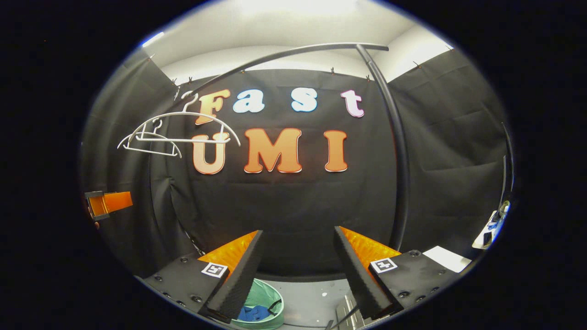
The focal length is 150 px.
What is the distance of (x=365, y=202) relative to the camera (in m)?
1.010

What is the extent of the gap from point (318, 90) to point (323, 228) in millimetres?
1188

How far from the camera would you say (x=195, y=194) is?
902 millimetres

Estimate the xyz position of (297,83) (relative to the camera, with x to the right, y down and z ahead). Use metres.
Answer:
(0.017, -0.768, 1.002)

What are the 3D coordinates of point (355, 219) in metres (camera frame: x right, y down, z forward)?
(0.459, 0.445, 1.009)

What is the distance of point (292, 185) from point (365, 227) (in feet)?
2.380

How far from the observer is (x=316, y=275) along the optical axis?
1021 mm

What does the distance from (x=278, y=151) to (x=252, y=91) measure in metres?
0.582

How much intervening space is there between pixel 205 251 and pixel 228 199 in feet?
2.275

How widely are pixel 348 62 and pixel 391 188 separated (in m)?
1.589

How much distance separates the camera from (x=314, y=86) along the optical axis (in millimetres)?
1009

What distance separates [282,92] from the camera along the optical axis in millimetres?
981

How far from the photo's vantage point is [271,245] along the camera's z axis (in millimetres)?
962

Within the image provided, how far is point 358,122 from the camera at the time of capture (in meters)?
1.018

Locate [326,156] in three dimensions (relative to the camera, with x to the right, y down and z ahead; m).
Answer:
(0.214, -0.093, 0.985)

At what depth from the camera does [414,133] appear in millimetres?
886

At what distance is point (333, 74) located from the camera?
1.053 m

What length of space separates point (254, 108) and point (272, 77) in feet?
1.211
